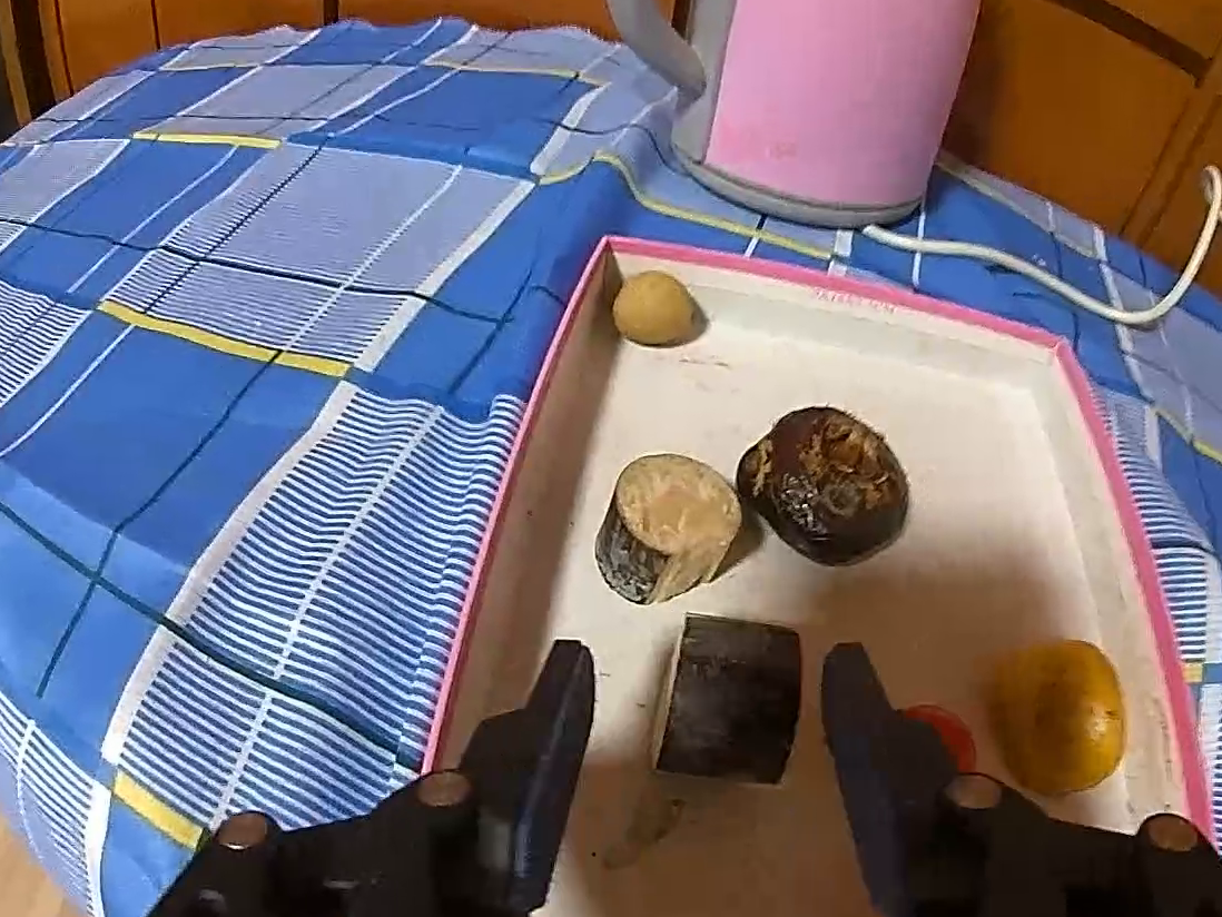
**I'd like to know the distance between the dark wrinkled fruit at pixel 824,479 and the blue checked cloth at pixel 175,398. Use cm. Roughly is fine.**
23 centimeters

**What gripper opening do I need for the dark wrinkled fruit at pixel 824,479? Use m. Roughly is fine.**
0.05 meters

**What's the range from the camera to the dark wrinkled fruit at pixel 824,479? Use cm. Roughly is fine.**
19 centimeters

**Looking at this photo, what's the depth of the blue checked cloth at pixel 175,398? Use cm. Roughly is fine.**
20 centimeters

